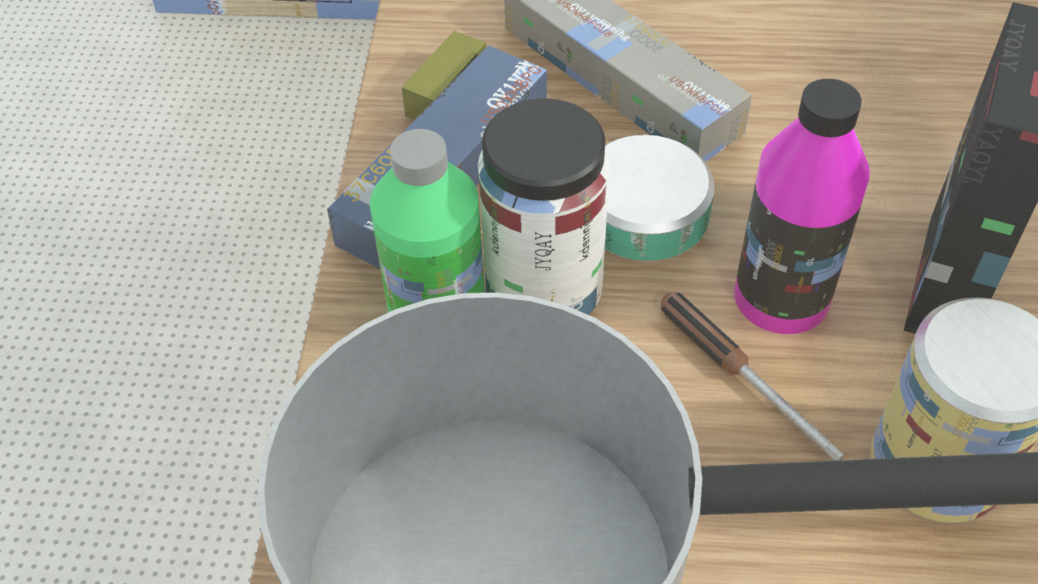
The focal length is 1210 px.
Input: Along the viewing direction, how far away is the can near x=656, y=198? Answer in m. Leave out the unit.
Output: 0.751
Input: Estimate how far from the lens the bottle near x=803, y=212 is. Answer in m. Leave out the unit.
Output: 0.643
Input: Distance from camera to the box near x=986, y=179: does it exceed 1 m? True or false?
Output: False.
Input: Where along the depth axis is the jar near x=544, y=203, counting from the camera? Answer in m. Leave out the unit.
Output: 0.641
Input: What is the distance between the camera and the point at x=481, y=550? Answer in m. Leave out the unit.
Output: 0.641
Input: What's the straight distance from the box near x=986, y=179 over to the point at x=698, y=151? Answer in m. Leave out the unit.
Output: 0.222
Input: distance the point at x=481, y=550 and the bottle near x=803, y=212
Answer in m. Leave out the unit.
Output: 0.248
